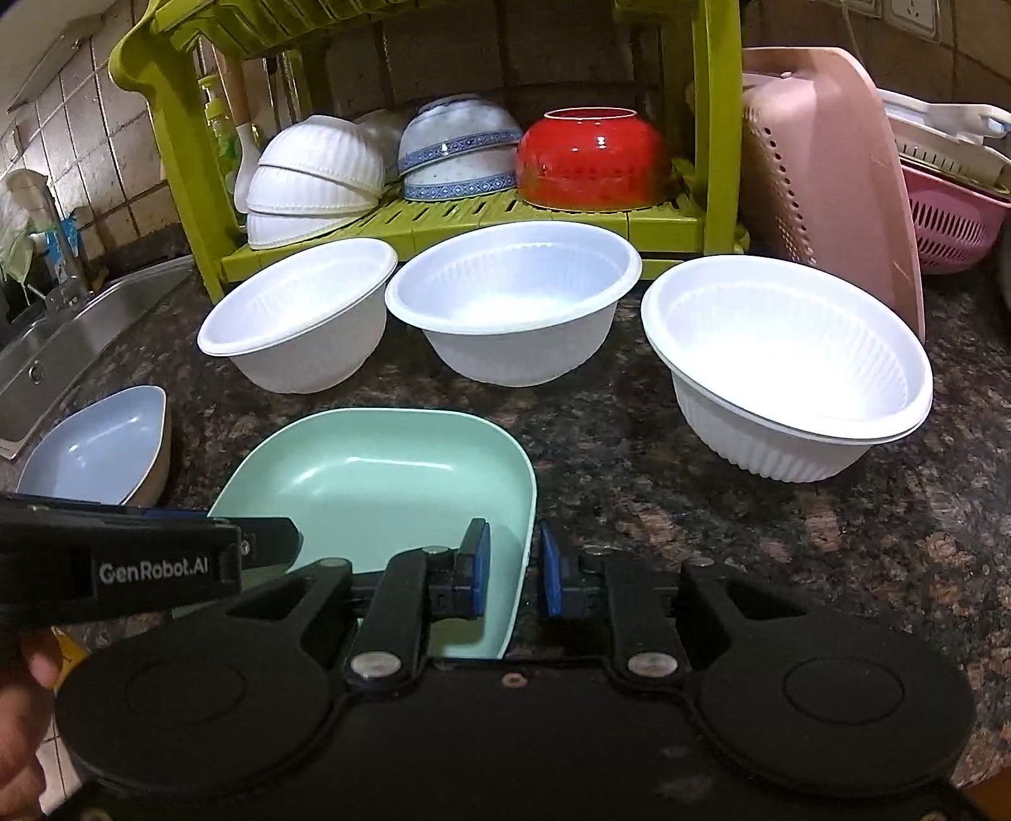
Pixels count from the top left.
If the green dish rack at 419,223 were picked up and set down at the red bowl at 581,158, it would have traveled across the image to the right.
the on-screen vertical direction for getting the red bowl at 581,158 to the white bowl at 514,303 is down
